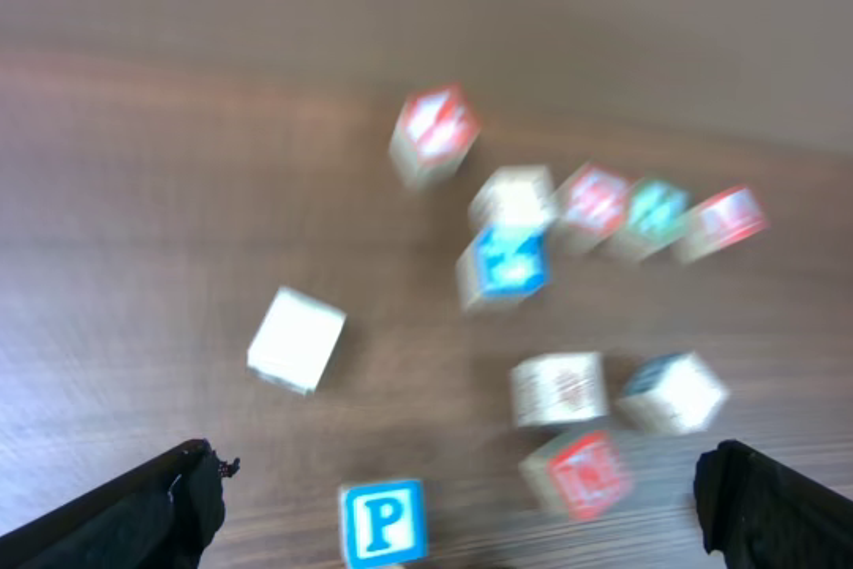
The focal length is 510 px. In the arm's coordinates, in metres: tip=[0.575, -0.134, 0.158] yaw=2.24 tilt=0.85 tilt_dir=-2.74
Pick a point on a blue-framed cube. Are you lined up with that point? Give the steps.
Blue-framed cube: pixel (384, 539)
Spot straight below the gripper: (364, 471)
Error right in the picture ≈ 0.006 m
Error up in the picture ≈ -0.025 m
Picture right, in the arm's axes = (cos(yaw), sin(yaw)) = (cos(2.24), sin(2.24)) = (-0.620, 0.784)
Picture up, in the arm's axes = (-sin(yaw), cos(yaw)) = (-0.784, -0.620)
Move = error right × picture right + error up × picture up = 0.006 × (-0.620, 0.784) + (-0.025) × (-0.784, -0.620) = (0.016, 0.020) m
Target = tip + move = (0.575, -0.134) + (0.016, 0.020) = (0.591, -0.114) m
Length of the move = √(0.016² + 0.020²) = 0.026 m
Lined up (within 0.02 m)? 0.026 ≥ 0.02, so no
